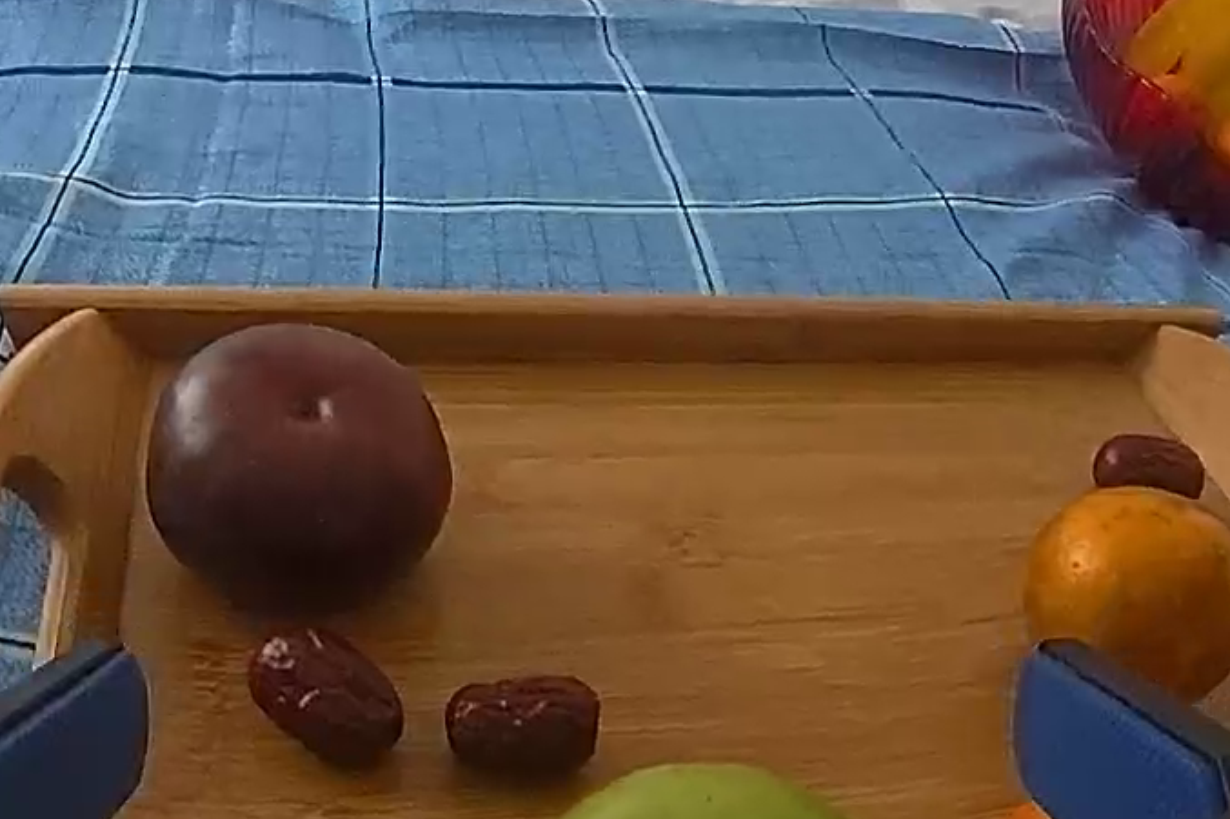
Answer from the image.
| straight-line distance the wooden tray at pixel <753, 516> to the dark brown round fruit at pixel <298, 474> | 11.8 centimeters |
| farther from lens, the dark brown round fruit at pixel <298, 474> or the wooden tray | the wooden tray |
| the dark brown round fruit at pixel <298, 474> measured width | 6.3 centimeters |
